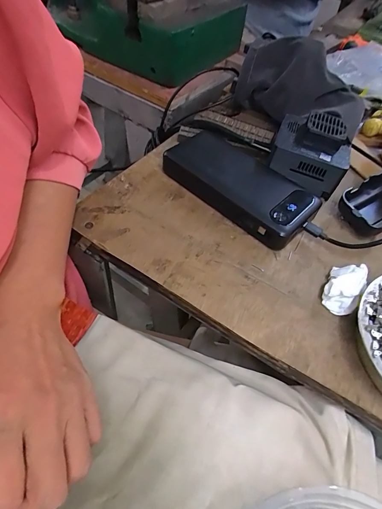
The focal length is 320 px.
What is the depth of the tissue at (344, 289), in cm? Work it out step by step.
Edges: (345, 266), (344, 315)
True span ≈ 4.0 cm
Span in the image = sqrt((345 - 344)^2 + (315 - 266)^2) = 49 px
Distance = focal length * true span / span in the image = 320 * 4.0 / 49 = 26.1 cm
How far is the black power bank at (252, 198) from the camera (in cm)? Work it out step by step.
Edges: (171, 147), (301, 229)
True span ≈ 15.5 cm
Span in the image = sqrt((301 - 171)^2 + (229 - 147)^2) = 154 px
Distance = focal length * true span / span in the image = 320 * 15.5 / 154 = 32.2 cm
